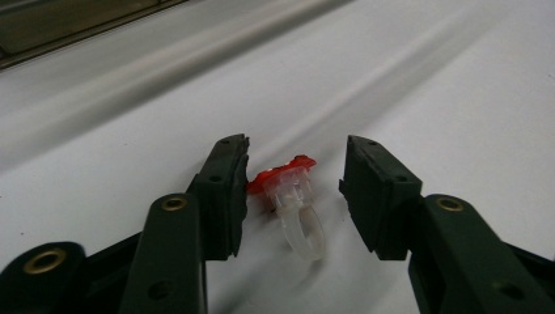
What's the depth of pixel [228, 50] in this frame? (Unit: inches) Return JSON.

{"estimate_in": 5.7}

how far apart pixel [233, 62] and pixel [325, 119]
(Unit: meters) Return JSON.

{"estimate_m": 0.054}

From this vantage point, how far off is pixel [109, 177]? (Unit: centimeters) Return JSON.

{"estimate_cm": 10.5}

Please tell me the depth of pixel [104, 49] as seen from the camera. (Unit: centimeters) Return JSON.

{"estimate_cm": 13.4}

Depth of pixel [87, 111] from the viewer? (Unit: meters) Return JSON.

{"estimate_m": 0.117}

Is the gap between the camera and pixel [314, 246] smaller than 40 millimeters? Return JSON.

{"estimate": false}

